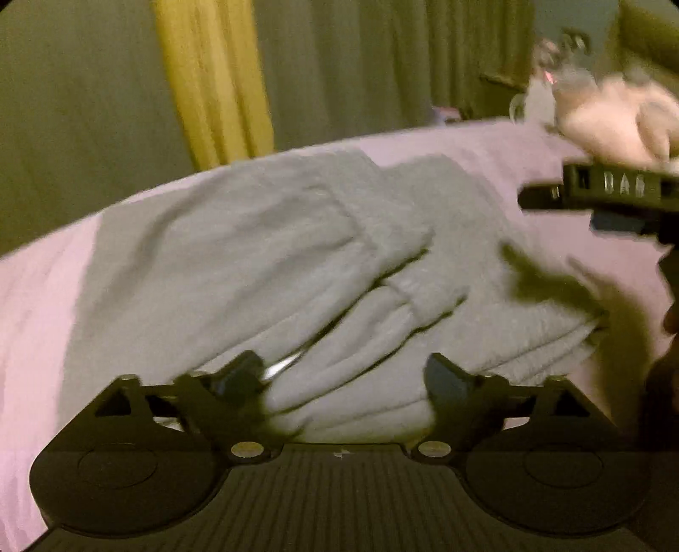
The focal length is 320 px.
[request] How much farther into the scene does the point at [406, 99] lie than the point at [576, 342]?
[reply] approximately 106.2 cm
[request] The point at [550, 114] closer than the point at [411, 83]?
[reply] yes
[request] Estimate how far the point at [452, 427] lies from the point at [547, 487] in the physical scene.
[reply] approximately 3.0 cm
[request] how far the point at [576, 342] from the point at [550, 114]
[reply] approximately 123.4 cm
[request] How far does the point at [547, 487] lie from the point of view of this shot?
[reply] approximately 4.3 cm
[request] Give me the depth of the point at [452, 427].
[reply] approximately 7.0 cm
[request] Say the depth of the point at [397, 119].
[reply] approximately 130.5 cm
